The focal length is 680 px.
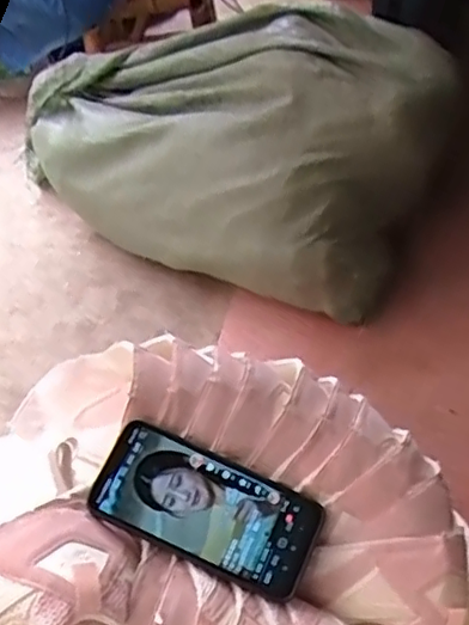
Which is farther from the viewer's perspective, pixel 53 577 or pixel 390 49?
pixel 390 49

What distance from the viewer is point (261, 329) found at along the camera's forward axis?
3.862 feet

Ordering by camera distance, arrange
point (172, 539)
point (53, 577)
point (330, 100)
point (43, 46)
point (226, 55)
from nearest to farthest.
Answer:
point (53, 577) < point (172, 539) < point (330, 100) < point (226, 55) < point (43, 46)

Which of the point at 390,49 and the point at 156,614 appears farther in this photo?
the point at 390,49

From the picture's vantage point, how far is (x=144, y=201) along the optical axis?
3.824 ft

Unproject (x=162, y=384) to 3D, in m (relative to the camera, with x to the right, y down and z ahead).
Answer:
(-0.057, 0.057, 0.536)

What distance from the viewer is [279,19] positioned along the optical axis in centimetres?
109.2

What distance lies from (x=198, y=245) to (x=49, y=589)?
81.8cm

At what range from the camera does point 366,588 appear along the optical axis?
1.644 feet

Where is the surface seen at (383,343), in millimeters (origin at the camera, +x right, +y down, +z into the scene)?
(244, 51, 1099)

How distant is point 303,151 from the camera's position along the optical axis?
41.37 inches

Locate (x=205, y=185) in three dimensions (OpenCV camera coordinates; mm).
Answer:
(-46, -202, 1107)

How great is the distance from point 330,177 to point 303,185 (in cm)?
4.7

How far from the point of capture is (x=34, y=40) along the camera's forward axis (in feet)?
5.161

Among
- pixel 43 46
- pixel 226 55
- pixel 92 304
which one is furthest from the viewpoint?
pixel 43 46

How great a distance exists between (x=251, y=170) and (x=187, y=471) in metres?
0.666

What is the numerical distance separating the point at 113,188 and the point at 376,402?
0.567m

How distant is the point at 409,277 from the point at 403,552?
72.5cm

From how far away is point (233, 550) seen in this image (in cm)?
48.5

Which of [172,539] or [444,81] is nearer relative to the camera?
[172,539]

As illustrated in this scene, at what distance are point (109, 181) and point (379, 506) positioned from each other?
2.682 ft

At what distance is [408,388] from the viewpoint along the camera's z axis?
1.049 meters

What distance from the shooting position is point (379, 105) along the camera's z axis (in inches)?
40.55
